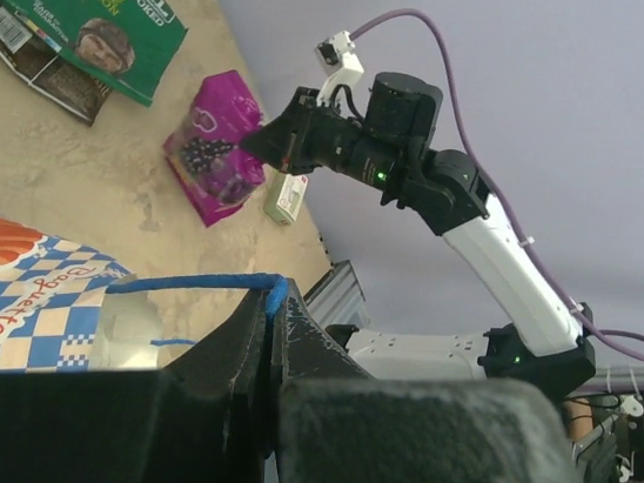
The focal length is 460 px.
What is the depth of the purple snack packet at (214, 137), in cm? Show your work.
Real size ≈ 14.3 cm
Edge pixels: (194, 101), (248, 196)
Size in the image = √((248 − 194)² + (196 − 101)²) = 109 px
Depth = focal length × real size ÷ size in the image = 460 × 14.3 ÷ 109 = 60.3 cm
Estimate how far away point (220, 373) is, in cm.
7.4
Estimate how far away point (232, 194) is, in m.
0.62
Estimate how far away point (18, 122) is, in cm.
52.4
